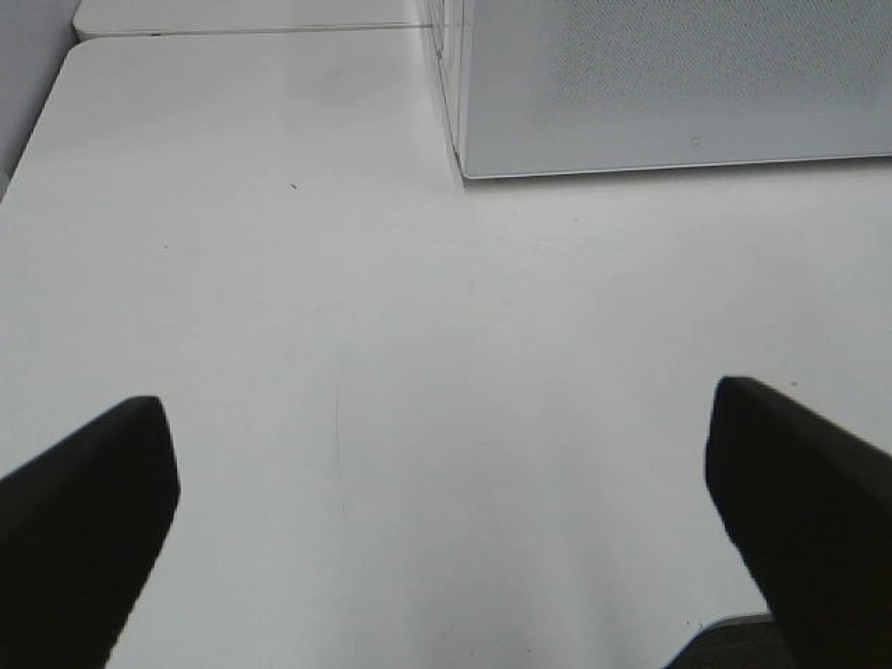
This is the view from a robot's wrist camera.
- Aligning with the white microwave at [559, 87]. Lateral correction? Vertical correction? Answer in a sentence.
- To line the gripper up with the white microwave, it should move 8.4 cm right and 4.4 cm up.
- how much further does the gripper need to advance to be level with the white microwave
Answer in a sentence.
- The axial distance from the jaws to the white microwave is 38.6 cm.
